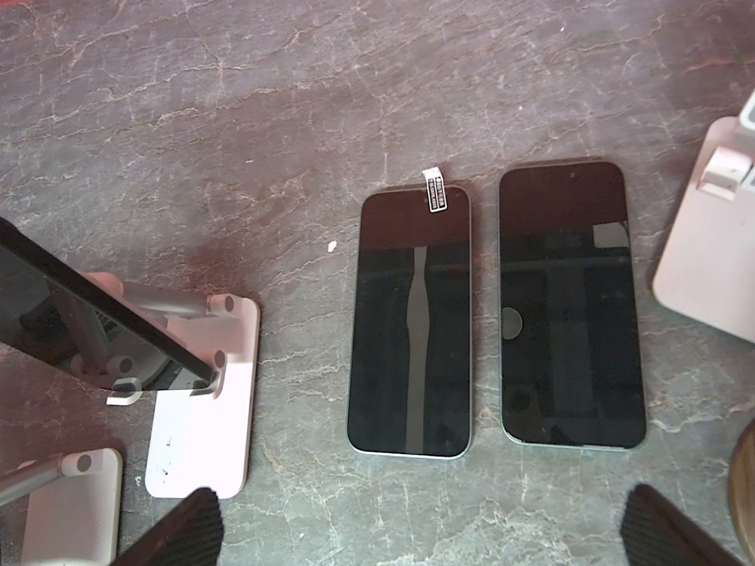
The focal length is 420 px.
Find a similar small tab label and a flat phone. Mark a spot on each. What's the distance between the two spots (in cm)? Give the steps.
Similar small tab label: pixel (436, 191), depth ≈ 25.8 cm
Flat phone: pixel (411, 327), depth ≈ 24.1 cm
Gap across the image ≈ 7.8 cm
Depth gap = 25.8 - 24.1 = 1.7 cm
Distance = √(gap across the image² + depth gap²) = √(7.8² + 1.7²) = 8.0 cm
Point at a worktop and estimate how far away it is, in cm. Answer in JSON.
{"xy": [279, 76], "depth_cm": 32.8}
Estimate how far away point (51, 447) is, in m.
0.282
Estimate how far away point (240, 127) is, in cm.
32.2
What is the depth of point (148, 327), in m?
0.180
